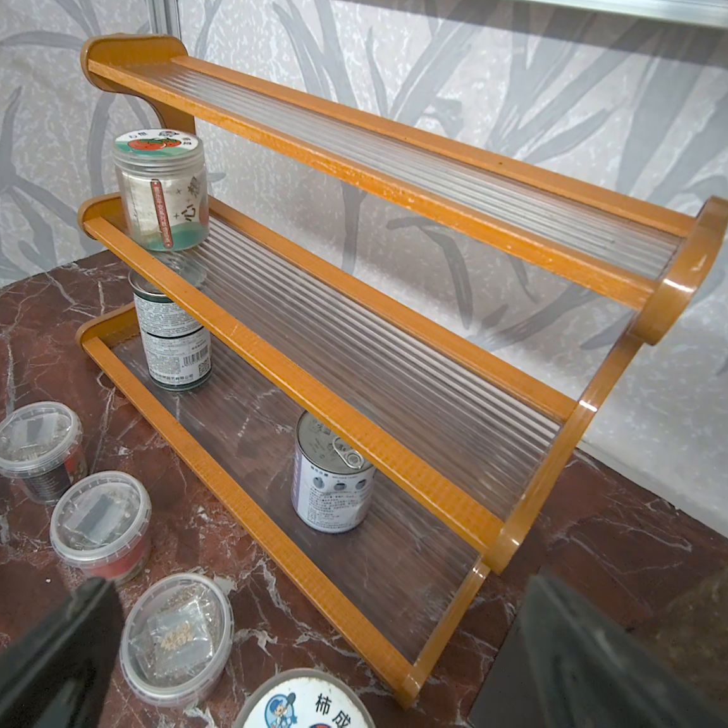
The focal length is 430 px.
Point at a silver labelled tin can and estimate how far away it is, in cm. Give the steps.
Position in the image: (331, 479)
Edges: (294, 470), (374, 476)
Size in the image = sqrt((374 - 294)^2 + (476 - 470)^2) = 80 px
Physical size: about 6.5 cm
Distance = focal length * physical size / size in the image = 430 * 6.5 / 80 = 34.9 cm
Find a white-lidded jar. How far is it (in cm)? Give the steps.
Position in the image: (104, 510)
Edges: (50, 524), (148, 526)
Size in the image = sqrt((148 - 50)^2 + (526 - 524)^2) = 98 px
Physical size: about 7.1 cm
Distance = focal length * physical size / size in the image = 430 * 7.1 / 98 = 31.2 cm
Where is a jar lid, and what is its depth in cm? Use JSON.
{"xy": [32, 439], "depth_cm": 37.6}
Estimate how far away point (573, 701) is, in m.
0.070
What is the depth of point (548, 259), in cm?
19.2
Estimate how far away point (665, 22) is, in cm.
31.4
